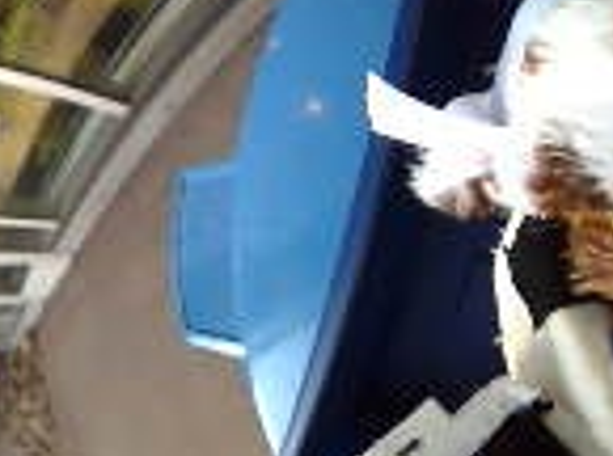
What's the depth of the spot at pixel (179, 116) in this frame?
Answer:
158.3 centimeters.
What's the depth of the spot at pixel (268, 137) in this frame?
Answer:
30.8 centimeters.
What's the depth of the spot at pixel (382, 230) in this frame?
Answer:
16.1 centimeters.
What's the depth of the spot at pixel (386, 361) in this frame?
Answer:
22.1 centimeters.
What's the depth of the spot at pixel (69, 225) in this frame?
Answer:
184.3 centimeters.
